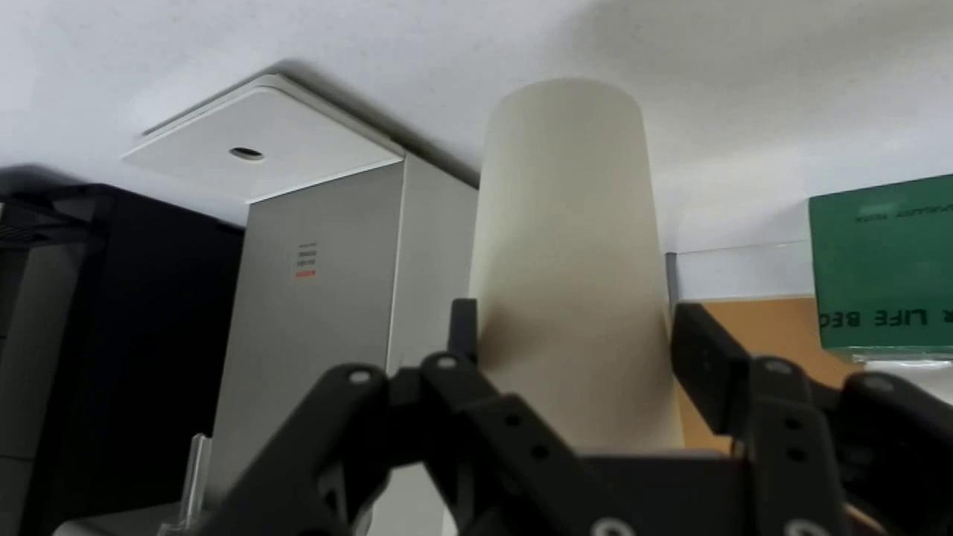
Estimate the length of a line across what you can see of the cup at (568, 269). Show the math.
Real span ≈ 6.1 cm
Endpoints: (470, 280), (663, 259)
Apparent span = √((663 − 470)² + (280 − 259)²) = 194 px
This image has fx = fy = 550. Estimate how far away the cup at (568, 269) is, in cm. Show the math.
Depth = focal length × real span / apparent span = 550 × 6.1 / 194 = 17.3 cm
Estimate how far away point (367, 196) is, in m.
0.361
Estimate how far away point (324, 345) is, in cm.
35.5
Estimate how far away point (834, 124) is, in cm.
31.6
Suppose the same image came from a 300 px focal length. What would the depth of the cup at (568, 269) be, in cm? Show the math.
Depth = focal length × real span / apparent span = 300 × 6.1 / 194 = 9.4 cm
